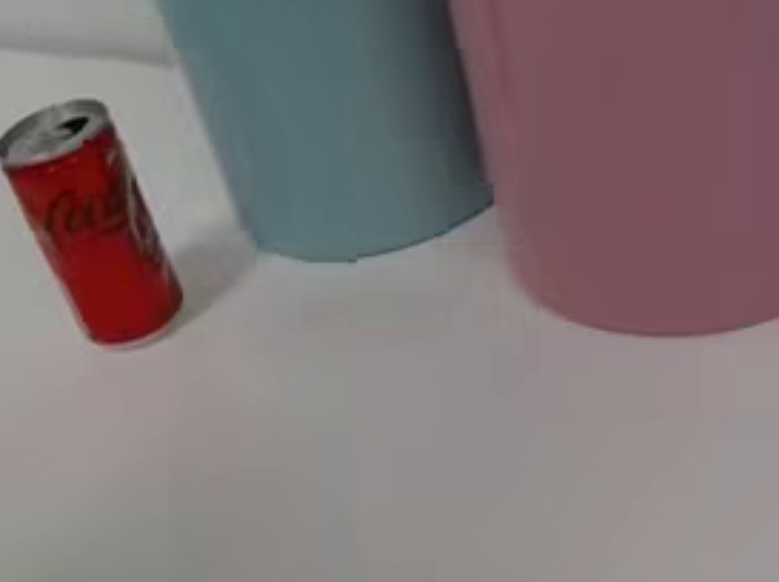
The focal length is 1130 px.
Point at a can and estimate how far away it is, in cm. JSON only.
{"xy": [75, 181], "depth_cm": 46.9}
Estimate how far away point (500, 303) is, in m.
0.472
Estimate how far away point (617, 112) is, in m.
0.376
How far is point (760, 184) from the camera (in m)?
0.384
